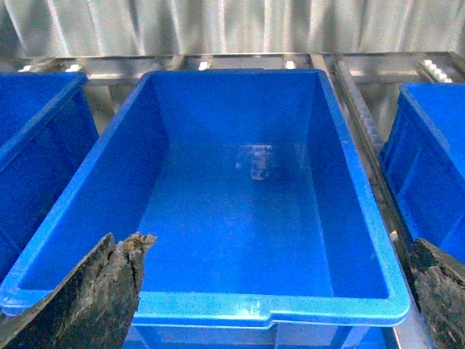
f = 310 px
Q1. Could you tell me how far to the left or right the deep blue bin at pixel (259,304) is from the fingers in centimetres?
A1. left 0.2

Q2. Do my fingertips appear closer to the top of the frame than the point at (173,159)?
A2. no

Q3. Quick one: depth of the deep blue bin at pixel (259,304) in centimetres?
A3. 24.5

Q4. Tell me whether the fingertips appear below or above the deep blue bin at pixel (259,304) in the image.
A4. above

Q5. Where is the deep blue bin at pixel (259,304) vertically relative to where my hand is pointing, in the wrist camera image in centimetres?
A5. down 14.1

